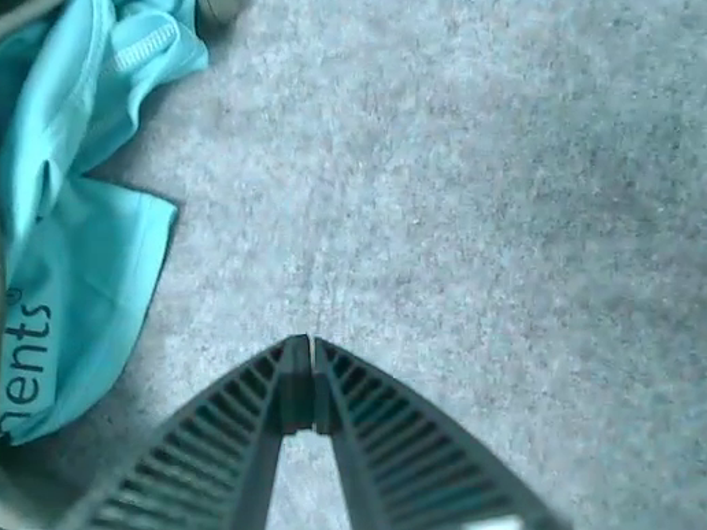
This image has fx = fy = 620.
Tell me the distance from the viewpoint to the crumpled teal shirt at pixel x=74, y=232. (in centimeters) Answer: 24.7
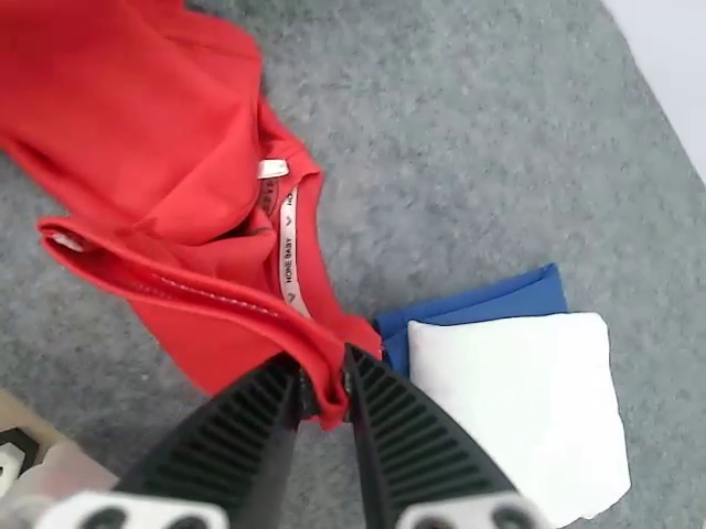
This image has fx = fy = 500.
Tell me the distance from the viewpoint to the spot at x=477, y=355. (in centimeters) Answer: 27.3
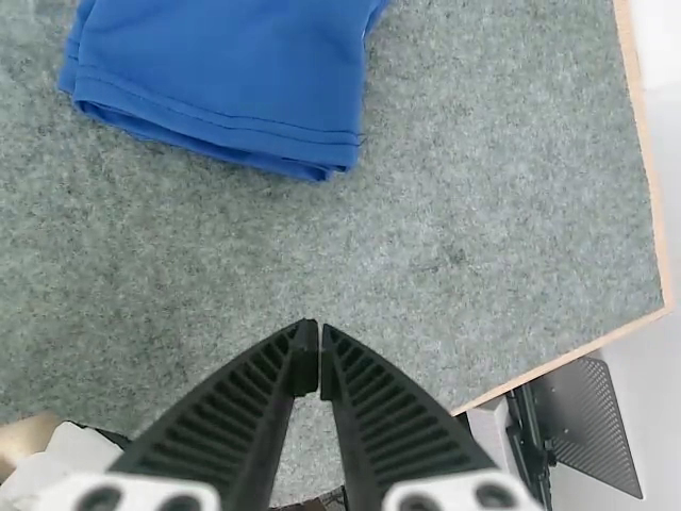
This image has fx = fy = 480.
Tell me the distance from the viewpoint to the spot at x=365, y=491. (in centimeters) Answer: 7.9
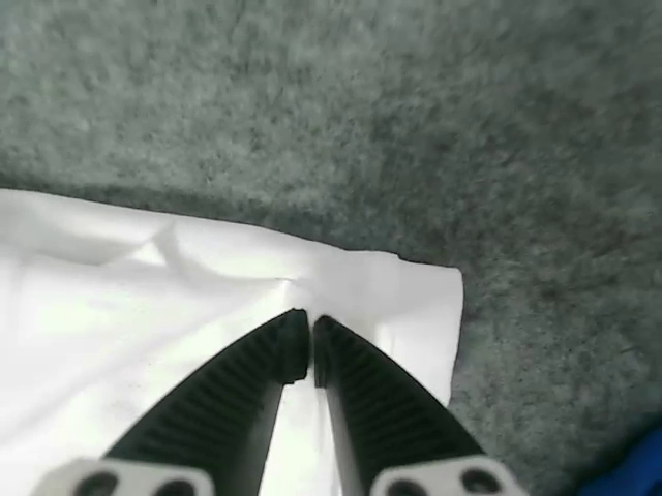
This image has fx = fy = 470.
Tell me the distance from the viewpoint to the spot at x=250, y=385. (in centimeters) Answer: 10.1
